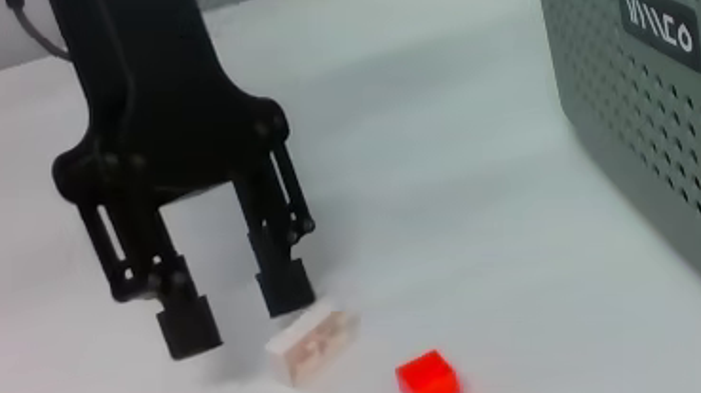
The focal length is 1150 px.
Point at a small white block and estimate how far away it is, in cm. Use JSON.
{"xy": [312, 342], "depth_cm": 43.0}
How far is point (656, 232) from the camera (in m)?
0.458
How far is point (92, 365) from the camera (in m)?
0.447
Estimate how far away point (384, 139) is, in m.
0.570
